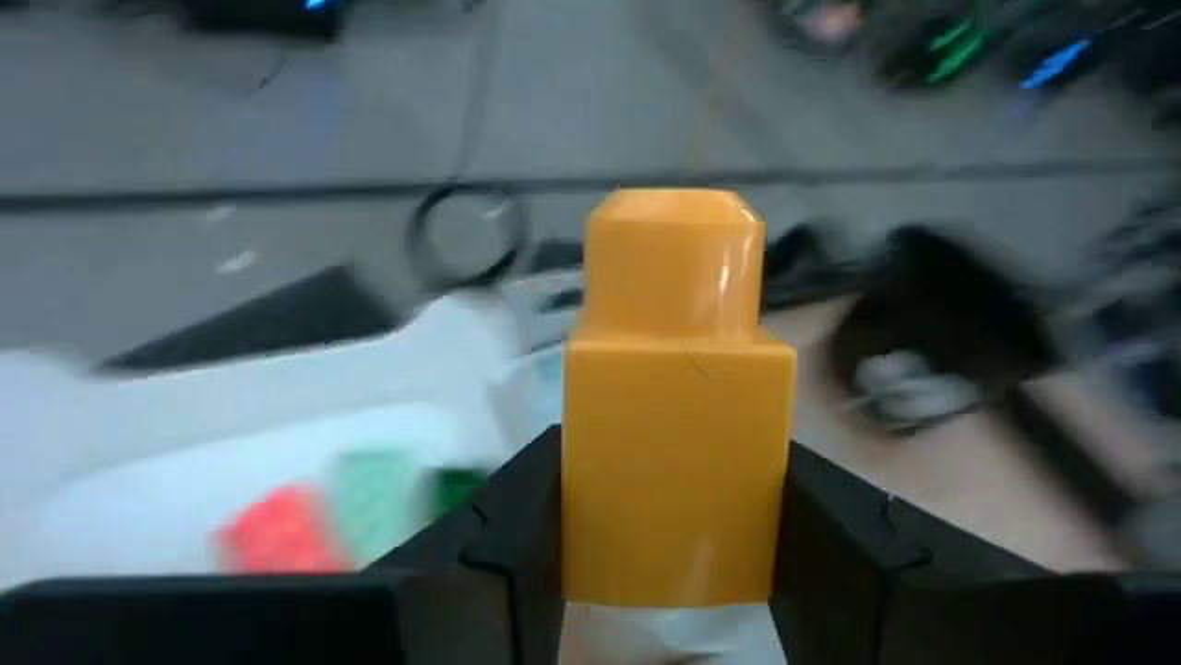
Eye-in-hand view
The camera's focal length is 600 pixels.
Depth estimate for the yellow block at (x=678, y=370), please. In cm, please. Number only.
8.0

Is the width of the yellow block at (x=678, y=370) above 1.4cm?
yes

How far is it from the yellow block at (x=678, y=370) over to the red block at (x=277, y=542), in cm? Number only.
22.6

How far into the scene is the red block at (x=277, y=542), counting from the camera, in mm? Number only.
240

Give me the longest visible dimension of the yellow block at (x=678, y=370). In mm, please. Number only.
58

